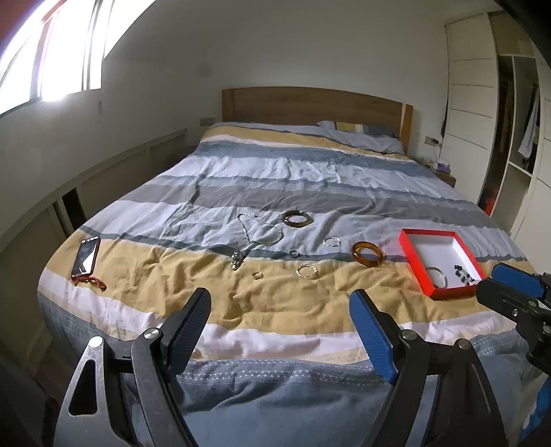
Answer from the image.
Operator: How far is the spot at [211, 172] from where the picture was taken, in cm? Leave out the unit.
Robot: 87.9
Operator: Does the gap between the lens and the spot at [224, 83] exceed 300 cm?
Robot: No
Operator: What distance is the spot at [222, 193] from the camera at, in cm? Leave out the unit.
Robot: 69.3
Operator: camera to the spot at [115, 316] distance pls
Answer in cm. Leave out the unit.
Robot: 27.3
